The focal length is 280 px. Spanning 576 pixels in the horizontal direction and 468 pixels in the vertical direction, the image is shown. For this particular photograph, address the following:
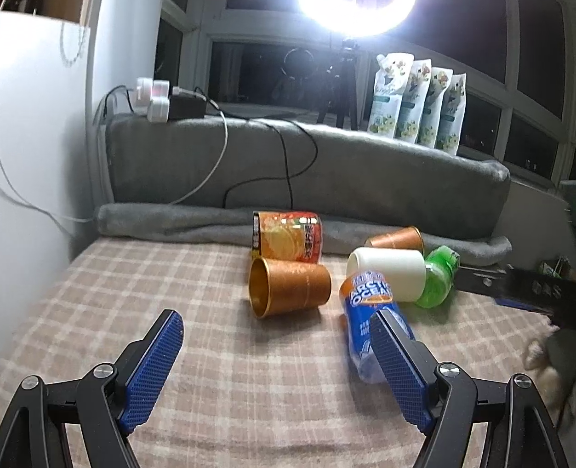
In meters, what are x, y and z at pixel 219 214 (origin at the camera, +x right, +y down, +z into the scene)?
(-0.113, -0.032, 0.456)

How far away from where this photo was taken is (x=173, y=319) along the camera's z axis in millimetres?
106

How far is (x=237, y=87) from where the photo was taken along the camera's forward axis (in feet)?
3.643

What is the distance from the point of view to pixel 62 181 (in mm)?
364

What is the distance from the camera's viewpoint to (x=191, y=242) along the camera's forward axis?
1.478 ft

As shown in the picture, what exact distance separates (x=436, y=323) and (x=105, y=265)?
0.486 m

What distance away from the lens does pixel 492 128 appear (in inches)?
46.59

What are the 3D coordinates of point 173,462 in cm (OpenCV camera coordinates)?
(-8.5, 17.6, 15.1)

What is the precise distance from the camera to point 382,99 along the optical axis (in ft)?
1.963

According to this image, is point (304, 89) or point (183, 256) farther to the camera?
point (304, 89)

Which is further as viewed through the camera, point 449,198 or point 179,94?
point 449,198

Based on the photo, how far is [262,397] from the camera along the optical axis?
0.225m

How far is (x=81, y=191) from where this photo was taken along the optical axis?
429mm

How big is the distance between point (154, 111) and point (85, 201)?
0.232m

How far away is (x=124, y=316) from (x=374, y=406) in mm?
289

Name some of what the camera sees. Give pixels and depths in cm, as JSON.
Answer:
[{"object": "copper cup", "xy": [287, 288], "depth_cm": 30.2}, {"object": "grey padded backrest", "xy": [305, 161], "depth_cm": 45.9}, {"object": "green cup", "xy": [438, 276], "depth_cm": 34.2}, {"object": "orange printed cup", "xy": [287, 236], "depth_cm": 37.9}, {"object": "checked cloth", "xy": [212, 373], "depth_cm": 24.1}, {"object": "white cup", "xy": [387, 267], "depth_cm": 34.6}]

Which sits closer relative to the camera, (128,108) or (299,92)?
(128,108)

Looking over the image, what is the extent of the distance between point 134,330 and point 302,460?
22.0cm
